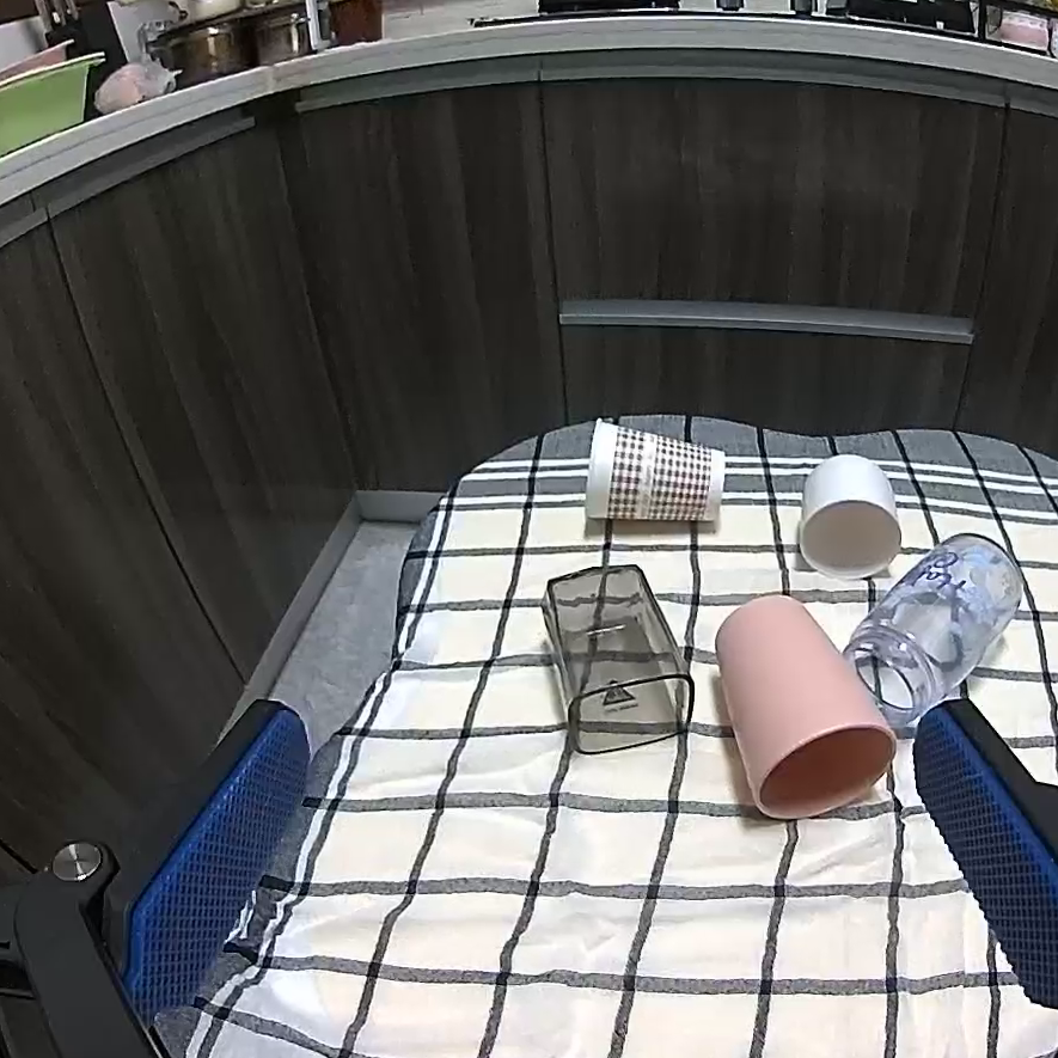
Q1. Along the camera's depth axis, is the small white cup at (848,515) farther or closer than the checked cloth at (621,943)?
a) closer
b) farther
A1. b)

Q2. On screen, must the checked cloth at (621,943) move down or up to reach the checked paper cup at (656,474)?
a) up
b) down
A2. a)

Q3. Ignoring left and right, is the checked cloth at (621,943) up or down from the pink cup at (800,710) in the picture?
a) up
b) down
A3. b)

